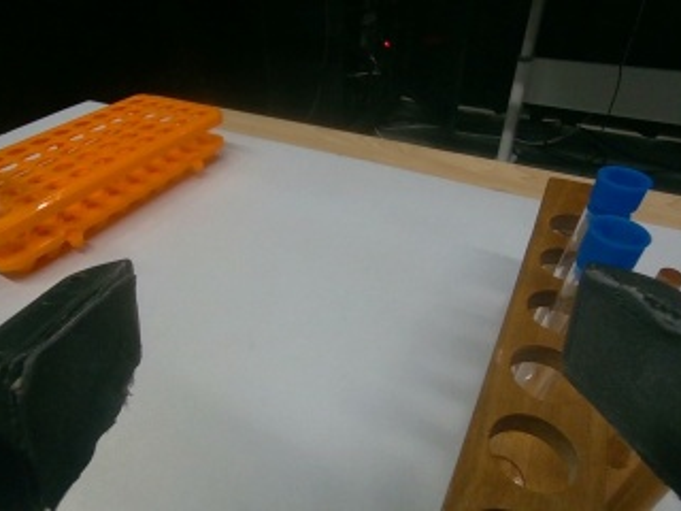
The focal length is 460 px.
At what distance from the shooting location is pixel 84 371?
0.067 meters

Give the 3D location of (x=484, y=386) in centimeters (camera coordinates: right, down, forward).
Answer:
(4.4, 4.1, 14.7)

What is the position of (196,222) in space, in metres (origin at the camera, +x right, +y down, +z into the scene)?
(-0.118, -0.027, 0.372)

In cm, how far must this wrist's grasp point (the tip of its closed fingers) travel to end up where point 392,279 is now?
20.6

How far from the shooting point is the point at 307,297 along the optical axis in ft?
0.990

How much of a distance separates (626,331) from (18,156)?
441 millimetres

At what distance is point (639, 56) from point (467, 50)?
22.55 inches

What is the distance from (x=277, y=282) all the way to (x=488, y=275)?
142mm

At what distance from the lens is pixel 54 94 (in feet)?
3.812

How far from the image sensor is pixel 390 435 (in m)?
0.225

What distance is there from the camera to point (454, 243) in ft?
1.138

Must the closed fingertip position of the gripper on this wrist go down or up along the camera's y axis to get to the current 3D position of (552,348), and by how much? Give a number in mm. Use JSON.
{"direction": "down", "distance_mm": 24}

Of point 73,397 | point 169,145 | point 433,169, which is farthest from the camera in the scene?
point 433,169

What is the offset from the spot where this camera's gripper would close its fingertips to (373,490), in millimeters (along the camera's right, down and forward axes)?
(14, 97, 91)

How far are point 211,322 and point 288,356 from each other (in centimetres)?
5.7

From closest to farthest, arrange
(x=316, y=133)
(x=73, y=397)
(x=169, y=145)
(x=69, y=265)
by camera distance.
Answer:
(x=73, y=397) < (x=69, y=265) < (x=169, y=145) < (x=316, y=133)

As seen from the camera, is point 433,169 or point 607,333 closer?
point 607,333

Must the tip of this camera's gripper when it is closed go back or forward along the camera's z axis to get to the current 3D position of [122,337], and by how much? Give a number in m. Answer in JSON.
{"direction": "back", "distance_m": 0.035}

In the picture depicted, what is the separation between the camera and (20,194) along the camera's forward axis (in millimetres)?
317

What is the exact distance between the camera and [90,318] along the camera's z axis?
0.226 ft

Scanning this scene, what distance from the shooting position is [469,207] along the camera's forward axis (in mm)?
387

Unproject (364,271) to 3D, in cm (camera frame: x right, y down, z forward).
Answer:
(1.6, 1.1, 32.2)

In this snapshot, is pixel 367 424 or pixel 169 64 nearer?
pixel 367 424

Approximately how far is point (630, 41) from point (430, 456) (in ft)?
5.999

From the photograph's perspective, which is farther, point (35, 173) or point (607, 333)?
point (35, 173)

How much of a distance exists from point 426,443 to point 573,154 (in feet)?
6.125

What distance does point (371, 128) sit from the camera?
1.994m
